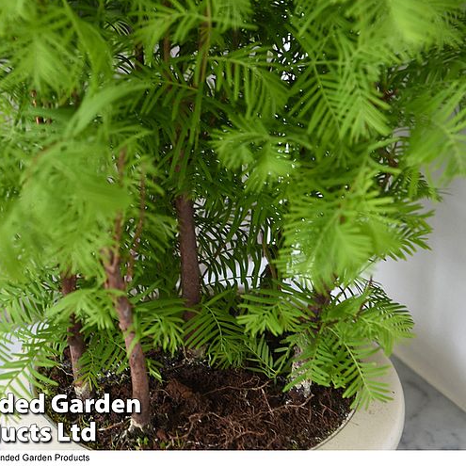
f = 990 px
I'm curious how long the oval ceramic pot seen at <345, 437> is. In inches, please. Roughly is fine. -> 10 in or so.
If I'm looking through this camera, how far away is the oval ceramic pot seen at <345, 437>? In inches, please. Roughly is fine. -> The oval ceramic pot seen at <345, 437> sits about 25 in away.
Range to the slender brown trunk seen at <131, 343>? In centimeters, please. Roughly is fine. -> That's 58 cm.
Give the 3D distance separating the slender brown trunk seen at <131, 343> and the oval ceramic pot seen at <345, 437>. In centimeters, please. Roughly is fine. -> Estimated: 15 cm.
